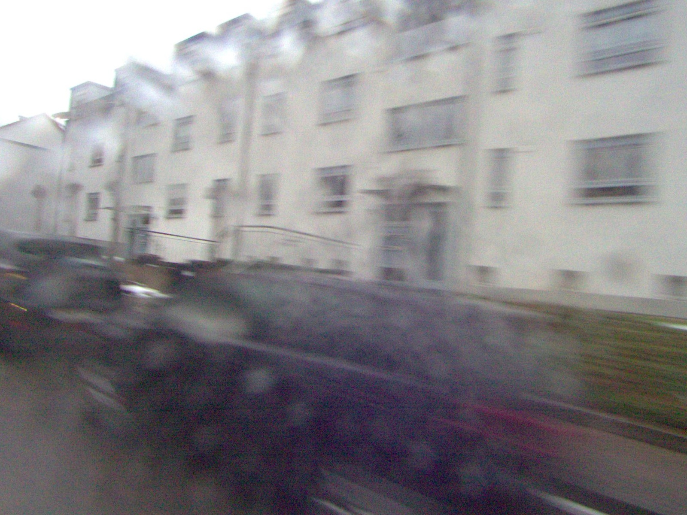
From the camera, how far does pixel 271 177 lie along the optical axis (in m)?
14.9

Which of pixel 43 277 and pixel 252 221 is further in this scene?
pixel 252 221

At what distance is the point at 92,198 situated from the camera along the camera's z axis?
75.5ft

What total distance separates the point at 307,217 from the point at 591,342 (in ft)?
32.5

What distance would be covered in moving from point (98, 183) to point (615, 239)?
23138mm

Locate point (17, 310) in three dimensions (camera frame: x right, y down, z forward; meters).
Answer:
(-3.68, 0.58, 4.93)

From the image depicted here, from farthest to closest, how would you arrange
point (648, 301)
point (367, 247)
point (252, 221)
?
point (252, 221) → point (367, 247) → point (648, 301)

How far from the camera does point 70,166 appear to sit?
2469 centimetres

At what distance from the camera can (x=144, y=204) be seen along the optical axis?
775 inches

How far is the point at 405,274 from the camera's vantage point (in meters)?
6.24

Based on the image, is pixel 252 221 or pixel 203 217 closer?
pixel 252 221

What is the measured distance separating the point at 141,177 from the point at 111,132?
150 inches

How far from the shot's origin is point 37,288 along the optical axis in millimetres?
5100

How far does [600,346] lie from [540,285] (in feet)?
15.7

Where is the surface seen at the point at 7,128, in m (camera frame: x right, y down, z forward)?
(-26.27, -9.70, 34.55)

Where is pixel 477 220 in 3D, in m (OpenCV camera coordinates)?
(3.33, -0.87, 10.37)

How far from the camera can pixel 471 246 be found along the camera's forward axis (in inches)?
410

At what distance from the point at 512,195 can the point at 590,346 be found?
5662 millimetres

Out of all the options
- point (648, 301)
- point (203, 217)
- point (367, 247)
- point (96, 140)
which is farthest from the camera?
point (96, 140)

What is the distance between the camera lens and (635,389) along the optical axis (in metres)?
4.38

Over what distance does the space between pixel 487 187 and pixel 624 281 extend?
3.57 m

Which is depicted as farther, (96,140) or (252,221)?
(96,140)

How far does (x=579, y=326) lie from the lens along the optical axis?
5.36 metres
